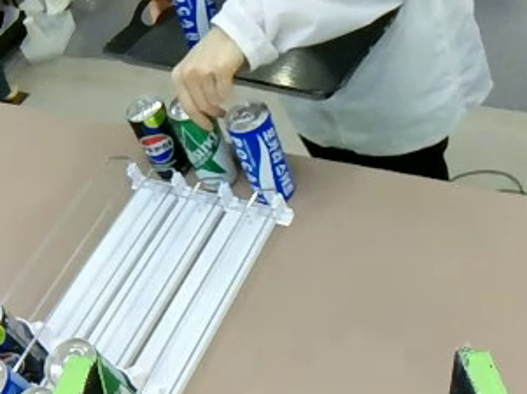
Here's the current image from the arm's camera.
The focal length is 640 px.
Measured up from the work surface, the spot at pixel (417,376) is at 0.00m.
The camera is 0.58m above the work surface.
